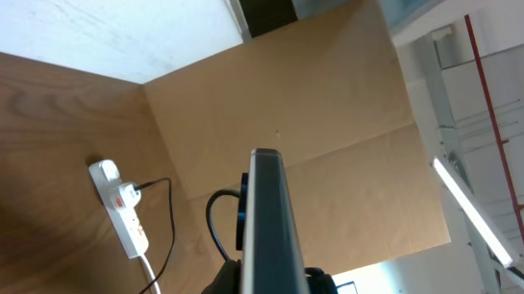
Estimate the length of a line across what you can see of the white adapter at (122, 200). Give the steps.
Physical size ~ 20.3 cm
Edges: (104, 161), (145, 250)
Size in the image = sqrt((145 - 104)**2 + (250 - 161)**2) = 98 px
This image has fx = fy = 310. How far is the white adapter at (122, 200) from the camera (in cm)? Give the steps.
Depth = focal length * physical size / size in the image = 310 * 20.3 / 98 = 64.2 cm
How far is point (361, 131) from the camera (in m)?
0.954
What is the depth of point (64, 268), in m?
0.472
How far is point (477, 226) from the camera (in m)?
2.705
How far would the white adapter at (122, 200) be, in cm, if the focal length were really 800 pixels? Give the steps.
Depth = focal length * physical size / size in the image = 800 * 20.3 / 98 = 165.7 cm
